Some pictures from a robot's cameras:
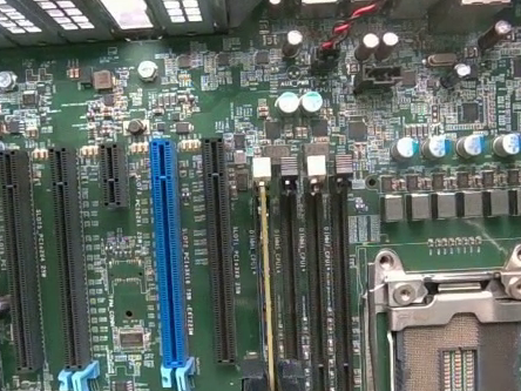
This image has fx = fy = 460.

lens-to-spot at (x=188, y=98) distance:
188 mm.
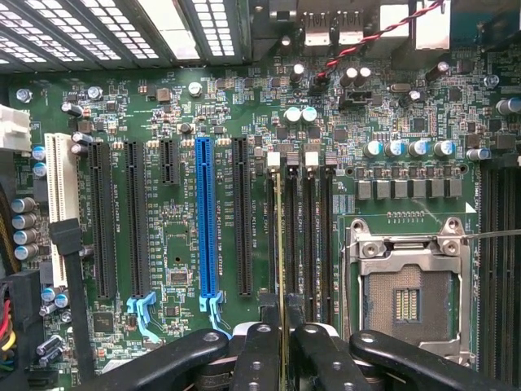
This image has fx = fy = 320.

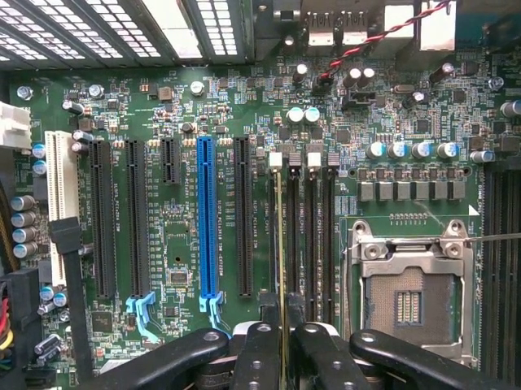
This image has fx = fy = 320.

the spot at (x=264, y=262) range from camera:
187 mm.
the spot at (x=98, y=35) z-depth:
144 mm.
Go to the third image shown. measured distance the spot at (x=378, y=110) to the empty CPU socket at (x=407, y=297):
110 mm.
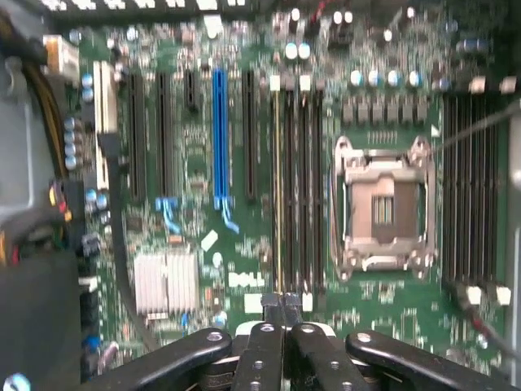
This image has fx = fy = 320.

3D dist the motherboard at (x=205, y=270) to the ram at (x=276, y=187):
80 mm.
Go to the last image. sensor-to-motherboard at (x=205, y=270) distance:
236 mm.
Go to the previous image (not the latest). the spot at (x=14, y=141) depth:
172 mm.
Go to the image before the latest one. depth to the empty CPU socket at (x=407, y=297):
185 mm.
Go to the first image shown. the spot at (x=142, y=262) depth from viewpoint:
187 mm.
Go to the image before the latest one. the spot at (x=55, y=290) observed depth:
183 mm.
